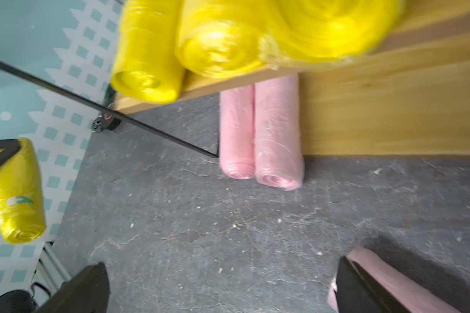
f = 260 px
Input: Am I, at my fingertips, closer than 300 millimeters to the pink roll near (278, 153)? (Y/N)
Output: Y.
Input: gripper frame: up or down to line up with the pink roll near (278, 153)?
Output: down
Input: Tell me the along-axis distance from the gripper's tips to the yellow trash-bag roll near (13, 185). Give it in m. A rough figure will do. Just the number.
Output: 0.21
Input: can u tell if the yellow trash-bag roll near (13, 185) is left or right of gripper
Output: left
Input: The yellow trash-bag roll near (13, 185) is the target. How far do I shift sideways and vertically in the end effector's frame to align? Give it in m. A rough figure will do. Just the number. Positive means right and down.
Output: [-0.27, 0.11]
